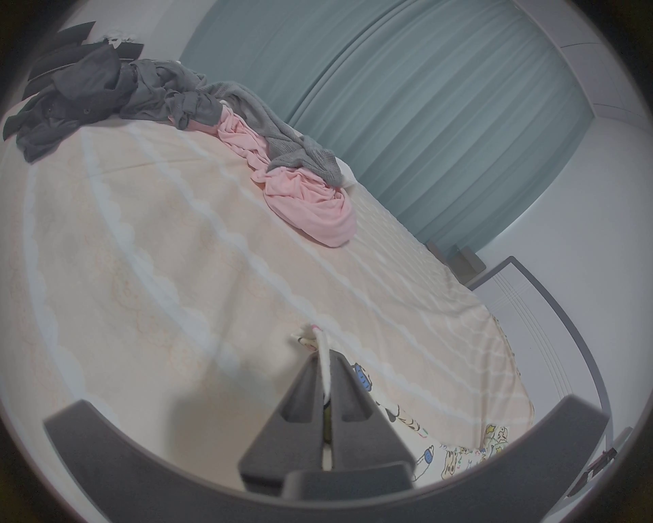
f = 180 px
The 3D distance between the surface at 396,186 and the surface at 351,158 comes to 36.4 cm.
The nearer to the camera, of the surface at 351,158 and the surface at 166,298, is the surface at 166,298.
Depth-wise, of the surface at 436,336 and the surface at 434,314, the nearer is the surface at 436,336.
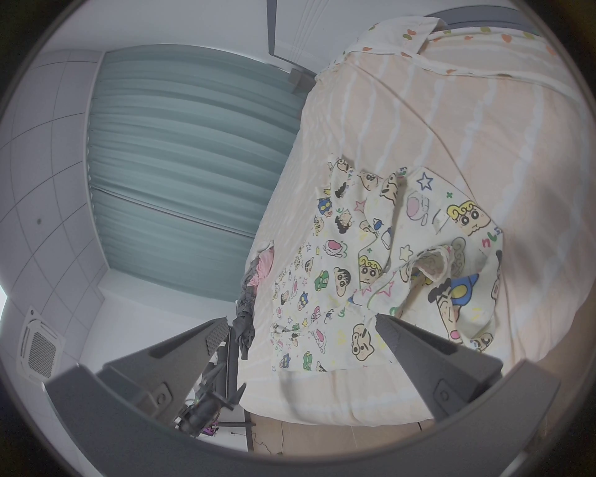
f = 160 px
The 3D distance between the surface at 404,225 and the surface at 297,164 comes to 77.4 cm.
The nearer to the camera, of the surface at 297,164 and the surface at 244,108, is the surface at 297,164.
Depth-wise, of the surface at 190,310 and the surface at 335,222, the nearer is the surface at 335,222.
